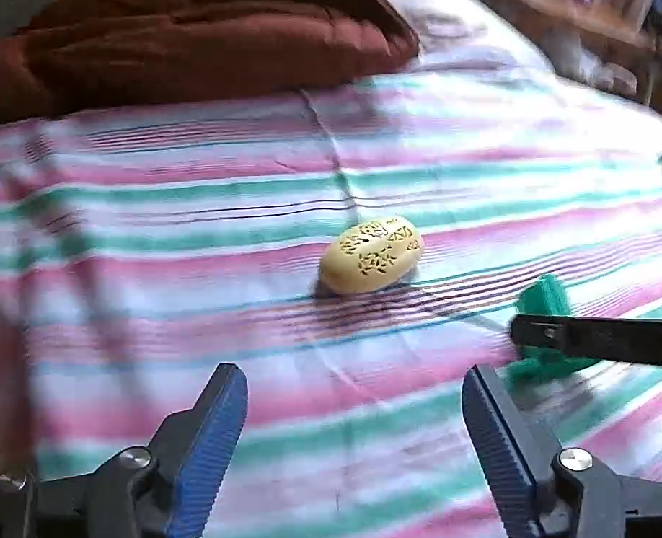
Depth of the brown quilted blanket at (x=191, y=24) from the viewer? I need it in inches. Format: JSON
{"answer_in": 14}
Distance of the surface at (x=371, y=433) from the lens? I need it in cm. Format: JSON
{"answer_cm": 21}
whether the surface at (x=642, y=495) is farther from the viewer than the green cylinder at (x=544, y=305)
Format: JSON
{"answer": false}
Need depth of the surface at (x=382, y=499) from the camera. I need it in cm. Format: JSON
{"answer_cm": 19}
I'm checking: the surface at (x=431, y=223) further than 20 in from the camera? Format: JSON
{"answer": false}
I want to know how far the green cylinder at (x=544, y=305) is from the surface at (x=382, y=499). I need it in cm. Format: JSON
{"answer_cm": 15}
